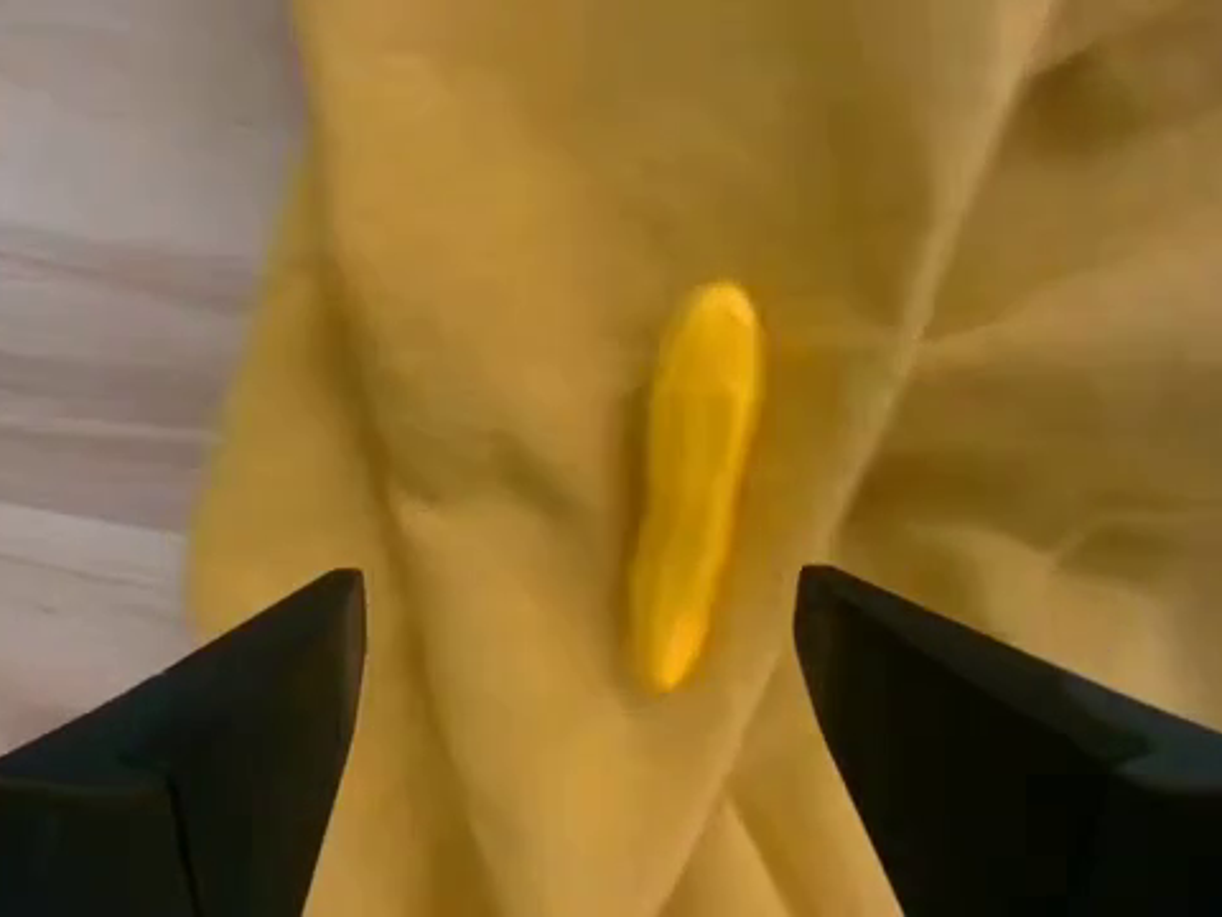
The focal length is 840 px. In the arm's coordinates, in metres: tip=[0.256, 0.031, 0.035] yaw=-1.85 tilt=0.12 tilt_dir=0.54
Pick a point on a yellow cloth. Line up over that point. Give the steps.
Yellow cloth: at (1111, 245)
Going straight down, the gripper lands at: (587, 530)
Error right in the picture ~ 0.080 m
Error up in the picture ~ 0.045 m
Picture right, in the arm's axes = (cos(yaw), sin(yaw)) = (cos(-1.85), sin(-1.85)) = (-0.276, -0.961)
Picture up, in the arm's axes = (-sin(yaw), cos(yaw)) = (0.961, -0.276)
Move = error right * picture right + error up * picture up = 0.080 * (-0.276, -0.961) + 0.045 * (0.961, -0.276) = (0.021, -0.089) m
Target = tip + move = (0.256, 0.031) + (0.021, -0.089) = (0.277, -0.058) m
Distance to move = sqrt(0.021**2 + (-0.089)**2) = 0.091 m
Lined up before the move (within 0.02 m)? 0.091 >= 0.02, so no
